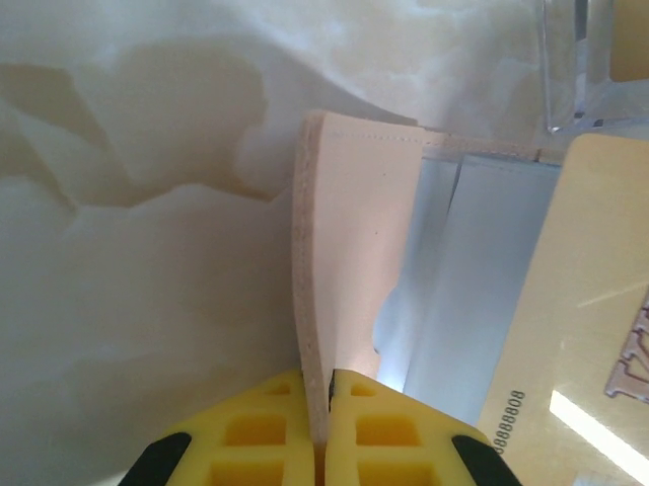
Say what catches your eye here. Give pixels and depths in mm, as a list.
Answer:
- desk (123, 304): 71 mm
- holder (355, 253): 89 mm
- gold card (578, 304): 81 mm

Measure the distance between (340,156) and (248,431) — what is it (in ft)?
0.18

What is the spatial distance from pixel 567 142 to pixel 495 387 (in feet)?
0.33

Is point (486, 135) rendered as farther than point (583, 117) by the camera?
No

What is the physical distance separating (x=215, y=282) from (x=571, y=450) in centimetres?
8.6

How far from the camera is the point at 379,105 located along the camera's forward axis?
89mm

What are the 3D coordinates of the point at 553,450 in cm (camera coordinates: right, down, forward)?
(5.3, 4.6, 8.9)

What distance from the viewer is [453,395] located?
0.395 ft

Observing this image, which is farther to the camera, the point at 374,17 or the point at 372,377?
the point at 372,377

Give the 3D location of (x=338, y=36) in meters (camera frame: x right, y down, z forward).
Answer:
(0.004, -0.041, 0.078)

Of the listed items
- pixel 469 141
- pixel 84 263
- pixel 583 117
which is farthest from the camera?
pixel 583 117

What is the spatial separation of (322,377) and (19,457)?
5.5 cm

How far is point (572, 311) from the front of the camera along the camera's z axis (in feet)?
0.27

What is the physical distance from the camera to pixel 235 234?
79mm

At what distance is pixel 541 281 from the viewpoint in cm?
8.2

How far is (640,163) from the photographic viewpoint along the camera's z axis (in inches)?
2.85

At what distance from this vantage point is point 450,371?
4.75 inches

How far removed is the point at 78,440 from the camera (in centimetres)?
7.5
